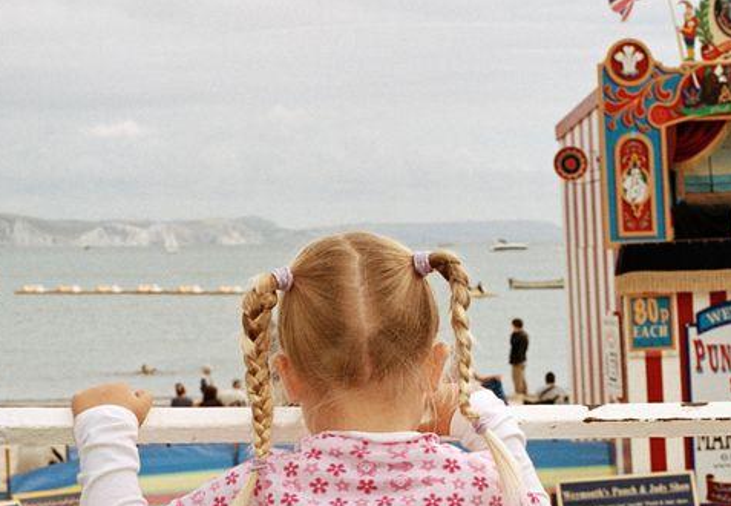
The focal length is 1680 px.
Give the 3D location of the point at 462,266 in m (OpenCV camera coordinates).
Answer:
(0.12, 0.02, 2.07)

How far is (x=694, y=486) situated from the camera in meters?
11.4

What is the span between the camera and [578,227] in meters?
14.5

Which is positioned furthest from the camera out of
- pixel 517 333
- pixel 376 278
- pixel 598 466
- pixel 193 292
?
pixel 193 292

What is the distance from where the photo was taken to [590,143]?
1334cm

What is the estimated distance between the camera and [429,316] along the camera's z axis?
211 centimetres

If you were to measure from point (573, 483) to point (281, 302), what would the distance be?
29.4ft

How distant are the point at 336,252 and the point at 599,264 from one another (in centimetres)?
1135

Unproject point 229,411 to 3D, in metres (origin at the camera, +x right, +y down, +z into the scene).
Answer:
(-0.19, 0.22, 2.30)

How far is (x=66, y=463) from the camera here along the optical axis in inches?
506

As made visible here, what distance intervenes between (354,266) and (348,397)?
0.17 metres

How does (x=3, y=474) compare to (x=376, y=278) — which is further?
(x=3, y=474)

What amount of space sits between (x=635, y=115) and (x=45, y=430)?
31.2 ft

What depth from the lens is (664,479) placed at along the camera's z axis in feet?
36.7

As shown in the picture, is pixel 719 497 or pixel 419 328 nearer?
pixel 419 328

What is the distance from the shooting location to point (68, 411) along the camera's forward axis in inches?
93.7

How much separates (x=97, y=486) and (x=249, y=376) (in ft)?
0.93

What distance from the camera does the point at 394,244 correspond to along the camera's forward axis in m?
2.12

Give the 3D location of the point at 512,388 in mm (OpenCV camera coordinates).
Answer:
(2801, 2583, 31857)

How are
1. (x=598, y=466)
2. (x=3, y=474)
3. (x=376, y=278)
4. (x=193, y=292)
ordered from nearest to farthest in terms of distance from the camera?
(x=376, y=278)
(x=598, y=466)
(x=3, y=474)
(x=193, y=292)

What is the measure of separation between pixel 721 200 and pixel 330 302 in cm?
1042

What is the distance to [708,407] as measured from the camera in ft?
8.15
